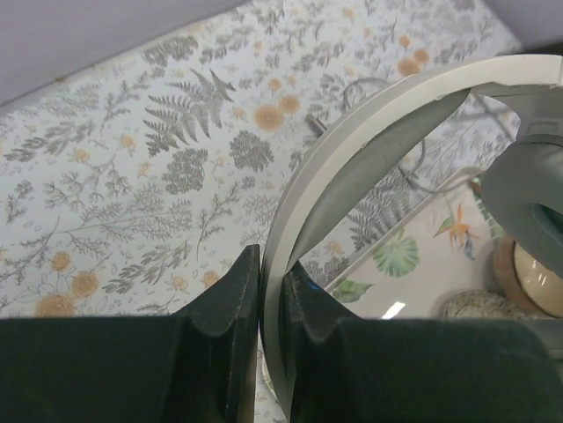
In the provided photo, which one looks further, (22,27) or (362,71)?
(362,71)

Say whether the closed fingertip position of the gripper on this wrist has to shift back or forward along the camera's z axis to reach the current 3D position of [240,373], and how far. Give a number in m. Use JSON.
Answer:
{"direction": "back", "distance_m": 0.081}

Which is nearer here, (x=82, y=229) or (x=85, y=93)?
(x=82, y=229)

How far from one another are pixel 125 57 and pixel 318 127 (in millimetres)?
290

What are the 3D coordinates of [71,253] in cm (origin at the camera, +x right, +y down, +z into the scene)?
(-23.7, 4.5, 39.9)

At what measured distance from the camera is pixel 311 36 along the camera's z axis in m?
0.546

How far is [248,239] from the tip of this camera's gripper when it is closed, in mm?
296

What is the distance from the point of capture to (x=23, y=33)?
0.391 meters

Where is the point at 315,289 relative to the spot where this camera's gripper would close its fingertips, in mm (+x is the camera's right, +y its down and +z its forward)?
(13, 3, -53)

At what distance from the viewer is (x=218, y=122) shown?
477 mm

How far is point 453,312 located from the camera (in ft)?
1.479

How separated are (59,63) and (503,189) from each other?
52.1 centimetres

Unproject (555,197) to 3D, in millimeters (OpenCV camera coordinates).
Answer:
(112, -7, 136)

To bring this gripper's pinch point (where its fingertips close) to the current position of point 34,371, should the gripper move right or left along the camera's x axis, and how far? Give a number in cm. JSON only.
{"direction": "left", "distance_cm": 2.0}

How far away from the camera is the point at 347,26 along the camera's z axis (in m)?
0.566

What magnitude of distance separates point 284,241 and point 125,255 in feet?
1.148

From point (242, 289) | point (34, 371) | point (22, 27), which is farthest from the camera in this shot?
point (22, 27)

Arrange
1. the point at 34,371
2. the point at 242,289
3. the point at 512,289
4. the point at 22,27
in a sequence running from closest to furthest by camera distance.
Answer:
the point at 34,371
the point at 242,289
the point at 22,27
the point at 512,289

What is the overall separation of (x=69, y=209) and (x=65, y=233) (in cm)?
2.9

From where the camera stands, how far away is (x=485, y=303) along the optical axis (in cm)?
46.4

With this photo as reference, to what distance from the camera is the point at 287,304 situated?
0.092 meters

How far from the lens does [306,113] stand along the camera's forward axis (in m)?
0.508

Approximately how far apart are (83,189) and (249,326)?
40.9cm

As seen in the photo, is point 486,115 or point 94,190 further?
point 486,115

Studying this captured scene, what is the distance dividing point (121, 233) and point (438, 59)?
573mm

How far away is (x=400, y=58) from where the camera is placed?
0.569 metres

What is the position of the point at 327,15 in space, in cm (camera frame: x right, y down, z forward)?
(8.7, -32.8, 56.4)
